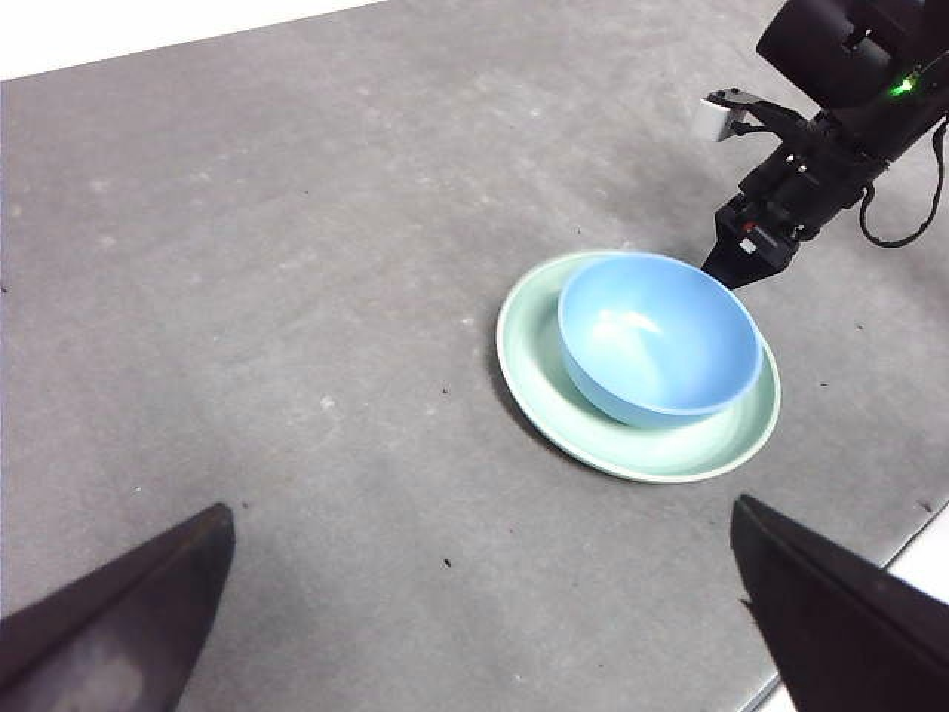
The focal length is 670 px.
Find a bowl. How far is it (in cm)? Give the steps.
Location: (660, 344)
Opposite edges: (559, 339), (759, 339)
Span in the image = 759 - 559 = 200 px
Actual span: about 14.0 cm
Distance from the camera = focal length * actual span / span in the image = 670 * 14.0 / 200 = 46.9 cm
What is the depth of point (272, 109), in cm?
65.1
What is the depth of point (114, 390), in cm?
43.6
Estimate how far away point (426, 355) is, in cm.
48.3
